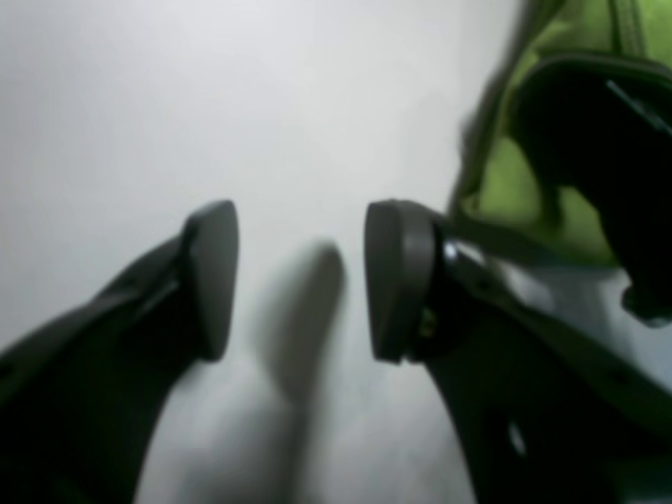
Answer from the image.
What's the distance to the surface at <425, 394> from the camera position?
roughly 17.6 cm
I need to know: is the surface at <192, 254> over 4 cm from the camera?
yes
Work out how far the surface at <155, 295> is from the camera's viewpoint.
roughly 7.4 cm
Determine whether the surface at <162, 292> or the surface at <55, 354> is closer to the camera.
the surface at <55, 354>
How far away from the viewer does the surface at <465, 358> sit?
roughly 8.3 cm
